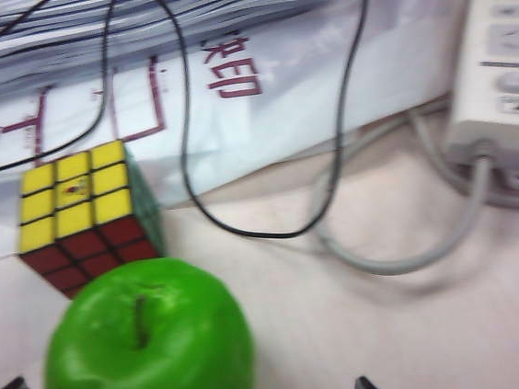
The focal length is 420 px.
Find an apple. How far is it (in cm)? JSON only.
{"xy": [149, 358], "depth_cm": 13.9}
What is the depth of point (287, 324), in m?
0.208
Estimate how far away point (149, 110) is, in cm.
28.9
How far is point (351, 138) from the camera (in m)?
0.260
